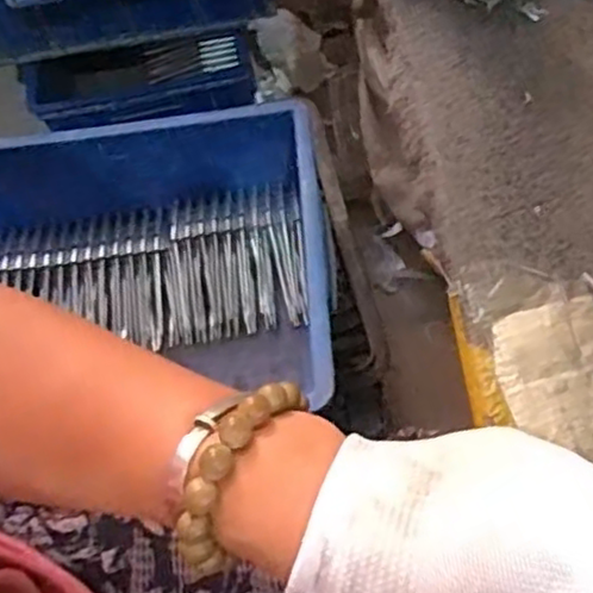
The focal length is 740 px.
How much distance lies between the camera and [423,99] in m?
0.398

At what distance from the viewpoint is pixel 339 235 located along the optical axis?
0.722 metres

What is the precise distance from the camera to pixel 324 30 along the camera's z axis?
118.9 cm

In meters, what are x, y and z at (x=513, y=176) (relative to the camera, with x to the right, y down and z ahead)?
(0.115, -0.063, 0.373)

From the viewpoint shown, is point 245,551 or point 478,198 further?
point 478,198

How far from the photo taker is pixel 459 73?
1.317ft

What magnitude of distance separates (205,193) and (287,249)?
0.327ft

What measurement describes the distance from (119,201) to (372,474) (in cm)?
50.7

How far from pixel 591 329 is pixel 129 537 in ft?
0.975

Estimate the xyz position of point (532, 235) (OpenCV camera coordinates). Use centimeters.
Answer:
(11.9, -3.1, 35.8)

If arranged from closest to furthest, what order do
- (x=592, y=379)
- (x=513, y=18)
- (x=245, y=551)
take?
(x=245, y=551) → (x=592, y=379) → (x=513, y=18)

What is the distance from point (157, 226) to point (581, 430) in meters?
0.485

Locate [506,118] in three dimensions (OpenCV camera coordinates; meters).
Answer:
(0.117, -0.098, 0.388)

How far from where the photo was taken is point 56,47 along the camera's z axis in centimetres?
98.8

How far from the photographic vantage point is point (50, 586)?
434 mm

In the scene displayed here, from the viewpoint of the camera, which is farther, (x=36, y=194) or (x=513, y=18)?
(x=36, y=194)

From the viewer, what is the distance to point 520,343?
0.335 meters

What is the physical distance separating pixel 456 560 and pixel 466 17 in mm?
311

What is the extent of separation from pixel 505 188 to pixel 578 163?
4.4cm

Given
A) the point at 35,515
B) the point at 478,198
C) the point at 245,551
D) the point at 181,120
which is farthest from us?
the point at 181,120

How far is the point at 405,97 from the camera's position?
0.404 meters

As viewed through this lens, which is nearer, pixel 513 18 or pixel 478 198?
pixel 478 198

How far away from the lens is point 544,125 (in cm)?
38.5
